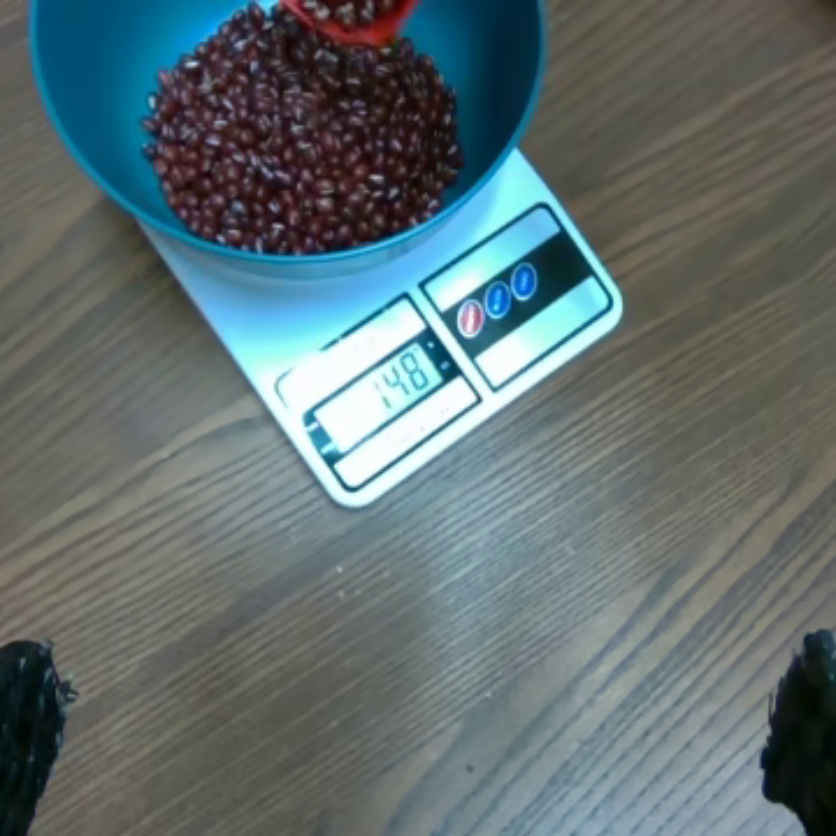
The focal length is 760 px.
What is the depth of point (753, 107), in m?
0.367
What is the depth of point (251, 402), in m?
0.325
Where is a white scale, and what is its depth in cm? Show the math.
Position in the image: (388, 351)
Endpoints: (247, 374), (534, 173)
Apparent size = sqrt((534 - 247)^2 + (374 - 173)^2) = 350 px
Actual size: about 15.0 cm
Depth = focal length * actual size / apparent size = 760 * 15.0 / 350 = 32.6 cm
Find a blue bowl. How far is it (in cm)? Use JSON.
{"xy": [105, 42], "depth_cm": 27.0}
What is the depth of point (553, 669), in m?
0.316
